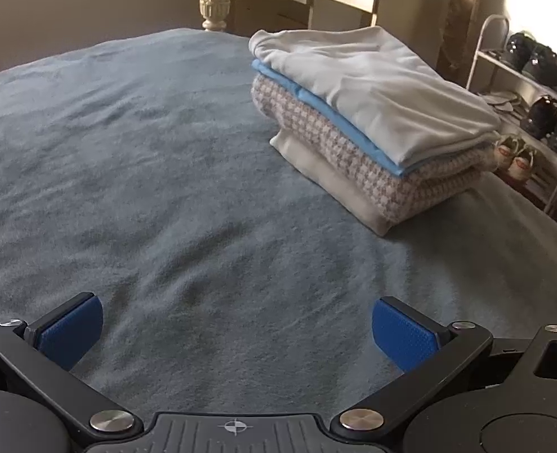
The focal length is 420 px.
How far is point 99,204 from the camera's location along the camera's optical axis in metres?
0.479

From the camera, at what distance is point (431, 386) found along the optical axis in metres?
0.075

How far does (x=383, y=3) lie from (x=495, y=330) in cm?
106.4

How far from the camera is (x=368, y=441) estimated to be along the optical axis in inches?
2.42

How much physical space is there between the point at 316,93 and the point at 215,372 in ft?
1.030

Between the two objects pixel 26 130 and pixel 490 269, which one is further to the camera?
pixel 26 130

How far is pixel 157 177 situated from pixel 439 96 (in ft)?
1.204

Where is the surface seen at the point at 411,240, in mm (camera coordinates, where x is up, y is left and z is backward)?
(-17, -158, -484)

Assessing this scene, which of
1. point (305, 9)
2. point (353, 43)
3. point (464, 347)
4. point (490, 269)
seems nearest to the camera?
point (464, 347)

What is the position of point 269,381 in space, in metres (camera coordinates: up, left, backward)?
(-0.131, 0.006, -0.340)

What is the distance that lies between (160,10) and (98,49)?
810 millimetres

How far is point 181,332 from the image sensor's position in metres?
0.367

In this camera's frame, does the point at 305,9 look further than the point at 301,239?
Yes

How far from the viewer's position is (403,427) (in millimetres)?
66

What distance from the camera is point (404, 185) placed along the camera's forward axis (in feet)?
1.375

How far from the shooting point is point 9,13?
1151 mm

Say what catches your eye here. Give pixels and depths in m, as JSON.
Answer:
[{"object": "grey-blue bed", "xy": [66, 178], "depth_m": 0.509}]

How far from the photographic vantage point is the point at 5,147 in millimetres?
550
